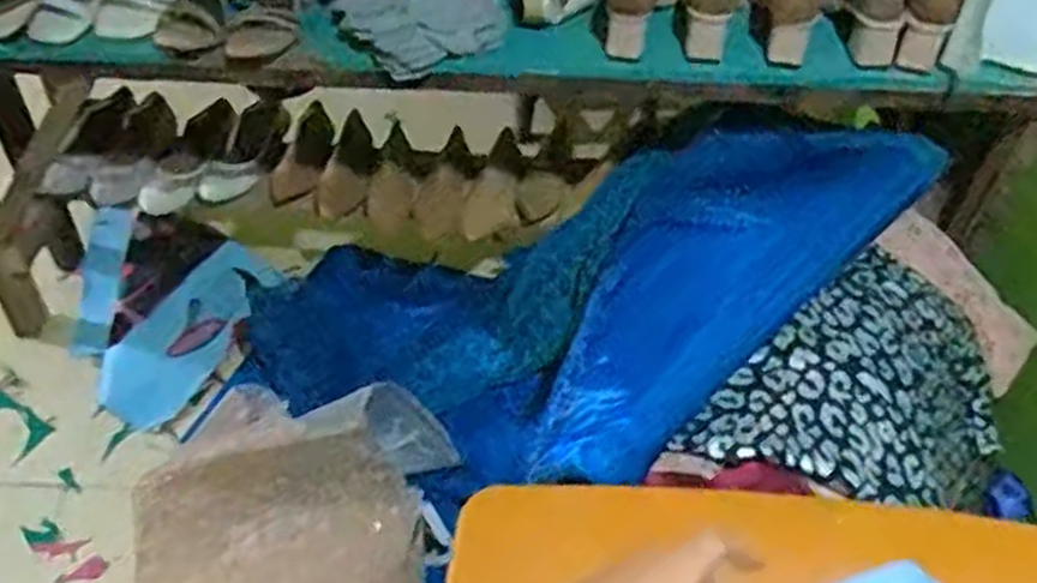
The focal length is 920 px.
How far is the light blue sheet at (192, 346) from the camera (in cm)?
159.9
